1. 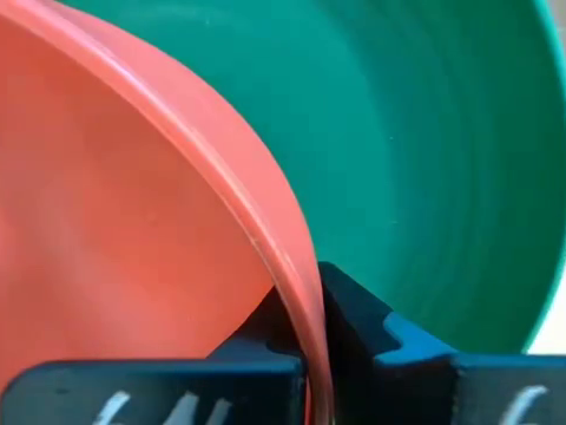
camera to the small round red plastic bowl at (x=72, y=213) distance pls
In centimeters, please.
11.7 cm

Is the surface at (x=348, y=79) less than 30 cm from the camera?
yes

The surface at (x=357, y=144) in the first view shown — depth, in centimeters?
15.9 cm

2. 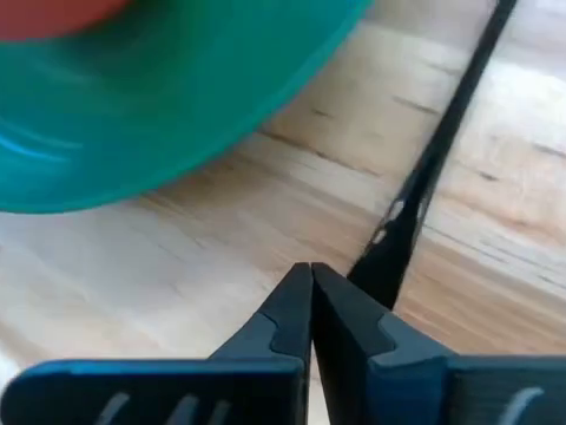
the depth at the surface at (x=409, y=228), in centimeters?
12.8 cm

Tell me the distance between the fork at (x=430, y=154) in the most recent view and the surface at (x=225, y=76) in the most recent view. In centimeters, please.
7.6 cm

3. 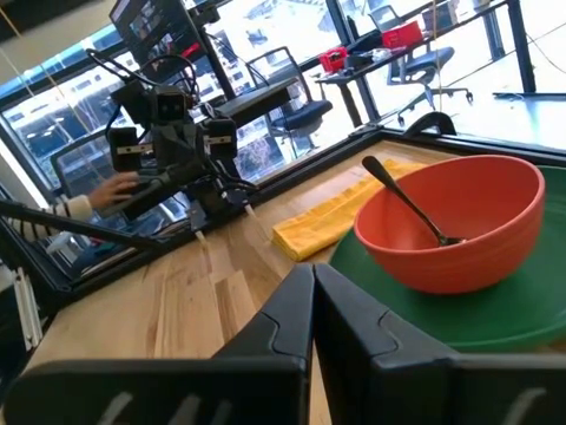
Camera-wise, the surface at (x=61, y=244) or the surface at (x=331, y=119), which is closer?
the surface at (x=61, y=244)

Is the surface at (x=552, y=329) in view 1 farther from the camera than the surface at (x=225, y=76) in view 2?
yes

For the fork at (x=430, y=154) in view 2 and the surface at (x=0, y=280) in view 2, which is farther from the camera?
the surface at (x=0, y=280) in view 2

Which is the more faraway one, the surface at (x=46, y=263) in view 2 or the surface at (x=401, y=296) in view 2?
the surface at (x=46, y=263) in view 2

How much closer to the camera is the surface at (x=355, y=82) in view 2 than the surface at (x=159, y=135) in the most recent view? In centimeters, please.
43.8 cm

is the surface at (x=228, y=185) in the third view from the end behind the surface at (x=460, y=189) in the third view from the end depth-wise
no

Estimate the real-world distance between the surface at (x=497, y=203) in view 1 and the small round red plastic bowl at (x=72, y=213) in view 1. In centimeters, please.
15.1 cm

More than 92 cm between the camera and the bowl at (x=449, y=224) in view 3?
no

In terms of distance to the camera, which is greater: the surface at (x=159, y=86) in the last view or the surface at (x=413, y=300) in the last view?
the surface at (x=159, y=86) in the last view

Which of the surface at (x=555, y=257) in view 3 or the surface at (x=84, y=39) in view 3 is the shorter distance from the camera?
the surface at (x=555, y=257) in view 3

